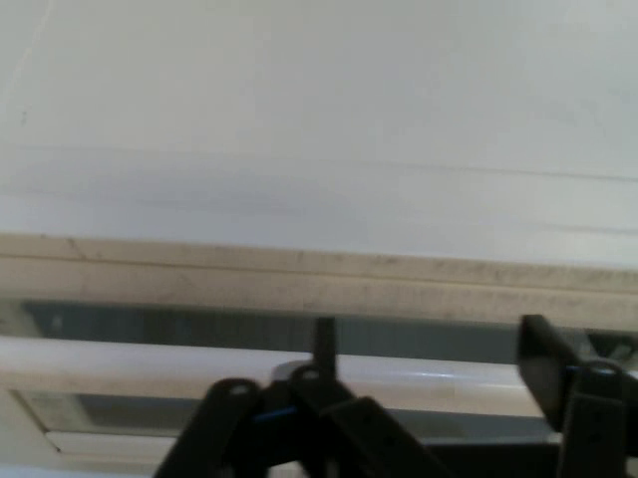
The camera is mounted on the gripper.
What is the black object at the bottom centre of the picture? It looks like part of your own gripper.
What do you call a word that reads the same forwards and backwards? A word that reads the same in both directions is called a palindrome.
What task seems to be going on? Possibly reaching for a pale bar or handle
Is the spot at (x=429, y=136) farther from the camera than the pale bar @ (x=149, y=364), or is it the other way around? The spot at (x=429, y=136)
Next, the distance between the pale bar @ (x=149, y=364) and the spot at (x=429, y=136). 18.0 centimetres
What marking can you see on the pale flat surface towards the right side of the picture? There is a thin, dark, roughly horizontal line running across it.
